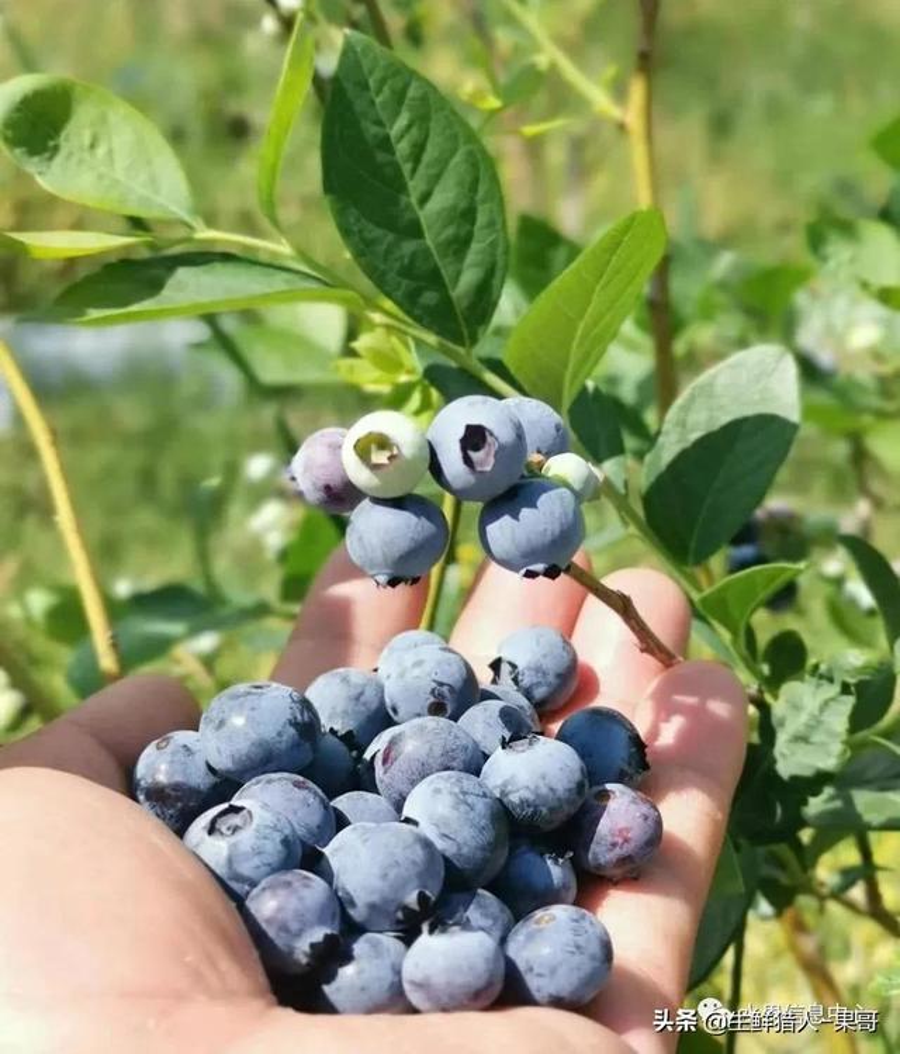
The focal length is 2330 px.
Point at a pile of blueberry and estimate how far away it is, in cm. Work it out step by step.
Location: (412, 825)
Endpoints: (138, 799), (657, 842)
Apparent size = sqrt((657 - 138)^2 + (842 - 799)^2) = 521 px
True size ≈ 7.6 cm
Depth = focal length * true size / apparent size = 2330 * 7.6 / 521 = 34.0 cm
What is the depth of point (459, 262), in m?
0.363
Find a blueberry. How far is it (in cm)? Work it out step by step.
Location: (384, 874)
Endpoints: (326, 846), (435, 899)
Apparent size = sqrt((435 - 326)^2 + (899 - 846)^2) = 121 px
True size ≈ 1.7 cm
Depth = focal length * true size / apparent size = 2330 * 1.7 / 121 = 32.7 cm
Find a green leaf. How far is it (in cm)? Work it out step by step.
Location: (412, 193)
Endpoints: (348, 35), (474, 342)
Apparent size = sqrt((474 - 348)^2 + (342 - 35)^2) = 332 px
True size ≈ 5.1 cm
Depth = focal length * true size / apparent size = 2330 * 5.1 / 332 = 35.8 cm
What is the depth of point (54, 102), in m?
0.356
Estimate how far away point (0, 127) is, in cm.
35.2
